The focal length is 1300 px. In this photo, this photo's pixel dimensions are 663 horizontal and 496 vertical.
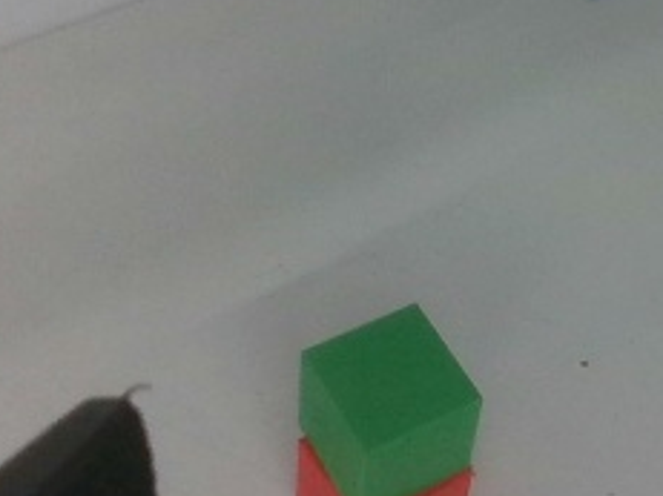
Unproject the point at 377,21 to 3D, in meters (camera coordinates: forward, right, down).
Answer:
(0.788, 0.027, -0.138)

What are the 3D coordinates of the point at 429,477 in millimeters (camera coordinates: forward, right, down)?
(505, 38, 88)

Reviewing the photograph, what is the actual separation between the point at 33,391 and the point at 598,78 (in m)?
0.357

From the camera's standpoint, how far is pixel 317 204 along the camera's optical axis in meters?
0.691

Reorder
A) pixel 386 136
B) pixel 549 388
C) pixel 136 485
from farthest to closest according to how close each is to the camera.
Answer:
1. pixel 386 136
2. pixel 549 388
3. pixel 136 485

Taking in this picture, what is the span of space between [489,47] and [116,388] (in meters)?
0.306

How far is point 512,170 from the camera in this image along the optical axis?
0.703m

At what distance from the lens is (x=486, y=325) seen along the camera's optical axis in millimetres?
636

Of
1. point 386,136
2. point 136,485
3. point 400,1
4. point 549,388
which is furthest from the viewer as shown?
point 400,1

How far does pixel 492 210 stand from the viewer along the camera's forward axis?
0.685 m

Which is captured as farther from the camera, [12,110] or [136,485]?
[12,110]

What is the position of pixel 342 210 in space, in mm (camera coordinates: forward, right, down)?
(688, 6, -20)

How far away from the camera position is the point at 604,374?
2.020ft

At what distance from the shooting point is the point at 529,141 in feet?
2.355

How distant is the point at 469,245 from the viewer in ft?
2.195

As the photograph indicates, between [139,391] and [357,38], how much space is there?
269 millimetres

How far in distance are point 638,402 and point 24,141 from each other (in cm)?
35.2

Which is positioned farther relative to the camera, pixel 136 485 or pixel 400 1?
pixel 400 1

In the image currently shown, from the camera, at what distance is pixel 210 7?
0.796m

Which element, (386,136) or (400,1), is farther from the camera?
(400,1)

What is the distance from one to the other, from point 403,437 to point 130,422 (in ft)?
1.168

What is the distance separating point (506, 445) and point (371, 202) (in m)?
0.162

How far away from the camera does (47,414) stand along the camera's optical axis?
0.608 m
